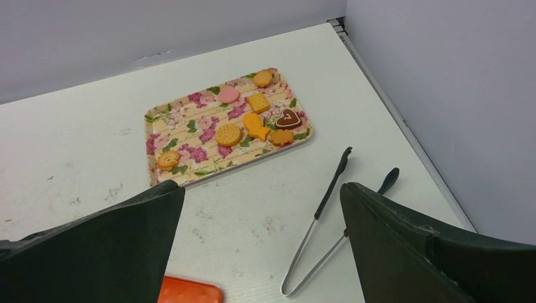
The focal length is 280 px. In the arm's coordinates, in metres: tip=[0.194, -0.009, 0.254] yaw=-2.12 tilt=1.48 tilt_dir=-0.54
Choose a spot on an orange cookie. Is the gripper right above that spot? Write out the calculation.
Orange cookie: pixel (282, 137)
Where the gripper would land: (293, 275)
Offset right in the image ≈ -0.005 m
Offset up in the image ≈ 0.222 m
Image right, in the arm's axes = (cos(yaw), sin(yaw)) = (cos(-2.12), sin(-2.12)) = (-0.522, -0.853)
Image up, in the arm's axes = (-sin(yaw), cos(yaw)) = (0.853, -0.522)
Move = offset right × image right + offset up × image up = -0.005 × (-0.522, -0.853) + 0.222 × (0.853, -0.522) = (0.192, -0.112) m
Target = tip + move = (0.194, -0.009) + (0.192, -0.112) = (0.386, -0.121) m
Distance to move = √(0.192² + (-0.112)²) = 0.222 m
Lined up (within 0.02 m)? 0.222 ≥ 0.02, so no
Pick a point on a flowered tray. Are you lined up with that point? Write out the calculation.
Flowered tray: pixel (183, 121)
Where the gripper would land: (293, 275)
Offset right in the image ≈ -0.202 m
Offset up in the image ≈ 0.296 m
Image right, in the arm's axes = (cos(yaw), sin(yaw)) = (cos(-2.12), sin(-2.12)) = (-0.522, -0.853)
Image up, in the arm's axes = (-sin(yaw), cos(yaw)) = (0.853, -0.522)
Move = offset right × image right + offset up × image up = -0.202 × (-0.522, -0.853) + 0.296 × (0.853, -0.522) = (0.358, 0.018) m
Target = tip + move = (0.194, -0.009) + (0.358, 0.018) = (0.552, 0.009) m
Distance to move = √(0.358² + 0.018²) = 0.358 m
Lined up (within 0.02 m)? 0.358 ≥ 0.02, so no
